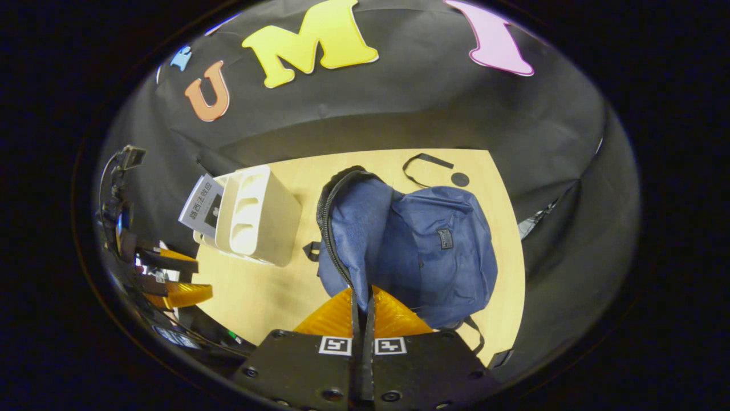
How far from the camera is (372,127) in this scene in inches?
20.01

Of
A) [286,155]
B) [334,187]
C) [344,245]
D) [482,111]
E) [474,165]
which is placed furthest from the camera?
[286,155]

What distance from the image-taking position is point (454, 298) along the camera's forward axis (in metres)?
0.290

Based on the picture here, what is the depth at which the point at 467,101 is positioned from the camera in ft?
1.172

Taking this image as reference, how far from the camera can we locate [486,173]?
0.471m

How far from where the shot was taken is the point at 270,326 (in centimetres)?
36.4

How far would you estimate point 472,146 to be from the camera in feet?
1.700

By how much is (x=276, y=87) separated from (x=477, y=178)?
68.6 centimetres

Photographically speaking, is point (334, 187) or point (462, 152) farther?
point (462, 152)

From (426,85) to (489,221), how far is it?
1.389 feet

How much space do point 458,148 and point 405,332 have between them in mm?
633

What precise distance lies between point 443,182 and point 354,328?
19.41 inches

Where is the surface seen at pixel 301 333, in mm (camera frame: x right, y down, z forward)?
(-32, 69, 67)

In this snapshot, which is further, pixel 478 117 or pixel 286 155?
pixel 286 155

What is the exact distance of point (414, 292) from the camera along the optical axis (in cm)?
31.4

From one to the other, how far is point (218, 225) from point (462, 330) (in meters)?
0.684

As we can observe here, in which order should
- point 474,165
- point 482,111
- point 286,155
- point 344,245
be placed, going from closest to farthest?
point 344,245
point 482,111
point 474,165
point 286,155

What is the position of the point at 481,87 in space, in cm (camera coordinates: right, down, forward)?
(29.4, -35.6, 30.0)

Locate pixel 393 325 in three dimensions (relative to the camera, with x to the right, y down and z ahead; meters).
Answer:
(0.016, 0.075, 0.086)

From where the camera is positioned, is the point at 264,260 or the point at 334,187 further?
the point at 264,260

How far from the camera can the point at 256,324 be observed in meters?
0.370

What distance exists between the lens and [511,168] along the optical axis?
0.505 m

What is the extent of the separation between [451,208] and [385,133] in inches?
12.99
